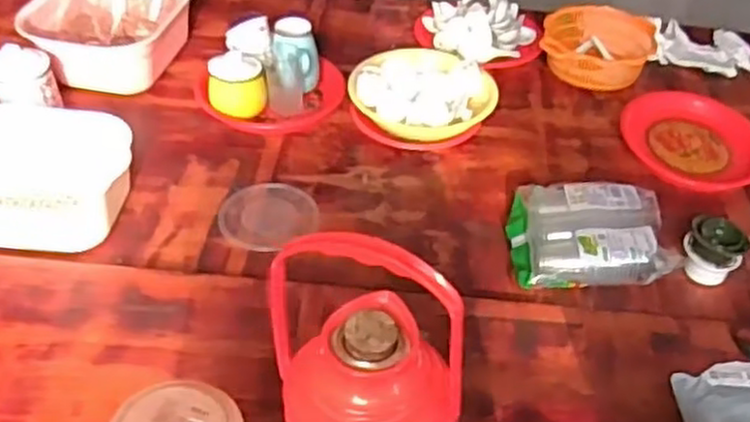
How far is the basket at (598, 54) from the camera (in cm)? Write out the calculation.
Opposite edges: (540, 45), (656, 45)
Physical size ≈ 23.2 cm
Apparent size = 656 - 540 = 116 px
Focal length ≈ 750 px
Depth = focal length × physical size / apparent size = 750 × 23.2 / 116 = 150.0 cm
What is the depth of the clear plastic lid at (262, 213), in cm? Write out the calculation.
Opposite edges: (217, 217), (319, 217)
Physical size ≈ 15.4 cm
Apparent size = 319 - 217 = 102 px
Depth = focal length × physical size / apparent size = 750 × 15.4 / 102 = 113.2 cm
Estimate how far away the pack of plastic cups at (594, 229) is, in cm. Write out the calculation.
Opposite edges: (511, 265), (681, 257)
Physical size ≈ 25.6 cm
Apparent size = √((681 - 511)² + (265 - 257)²) = 170 px
Depth = focal length × physical size / apparent size = 750 × 25.6 / 170 = 112.9 cm
